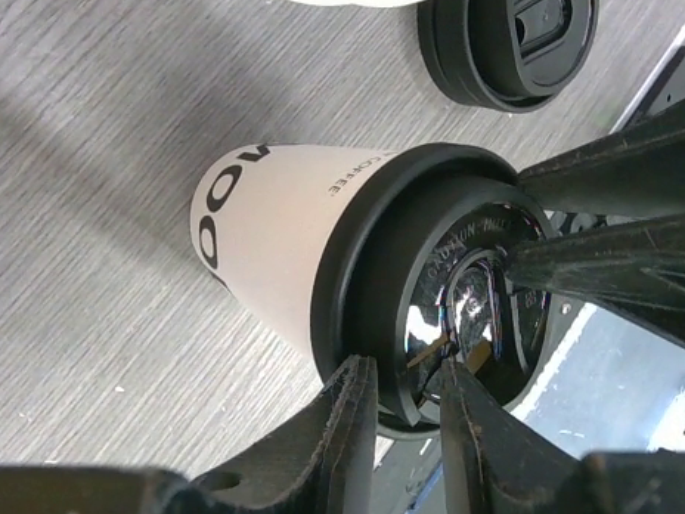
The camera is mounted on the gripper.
The lid at [507, 36]: still ahead of the fingertips after they advance 7.1 cm in the direction they face? Write 1 for yes and 0 for no. 1
left or right to line up w/ the cup at [362, 253]? Reply in plain English. Left for the cup at [362, 253].
How far should the hand move laterally to line up with the lid at [507, 36]? Reply in plain English. Looks like 4.4 cm to the right.
